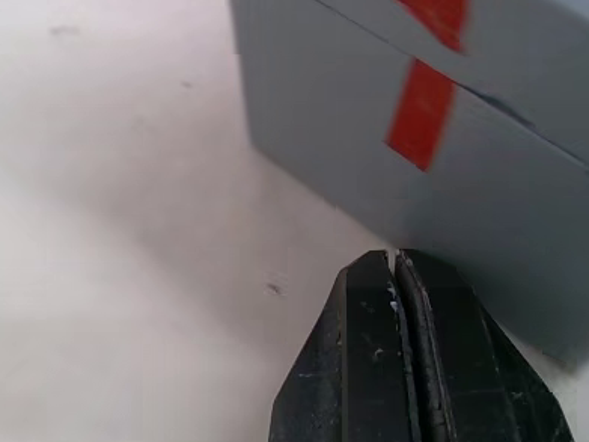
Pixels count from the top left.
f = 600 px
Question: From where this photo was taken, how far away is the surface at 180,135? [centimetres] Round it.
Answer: 12 centimetres

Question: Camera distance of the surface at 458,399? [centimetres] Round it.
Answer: 6 centimetres

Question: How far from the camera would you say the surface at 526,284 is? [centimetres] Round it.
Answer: 8 centimetres

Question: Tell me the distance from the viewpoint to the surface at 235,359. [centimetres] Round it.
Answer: 9 centimetres

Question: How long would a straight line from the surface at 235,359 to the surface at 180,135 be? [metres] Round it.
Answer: 0.05 metres

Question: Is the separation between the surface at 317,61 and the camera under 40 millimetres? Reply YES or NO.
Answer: NO

